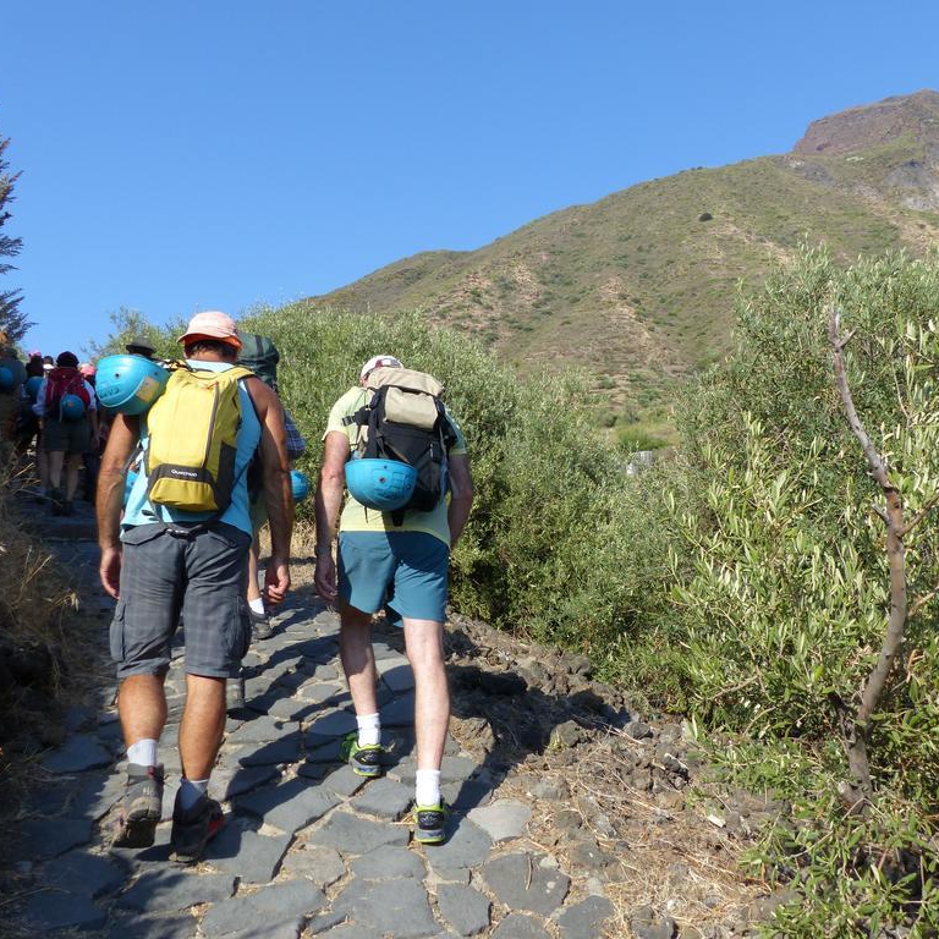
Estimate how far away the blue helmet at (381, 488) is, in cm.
364.1
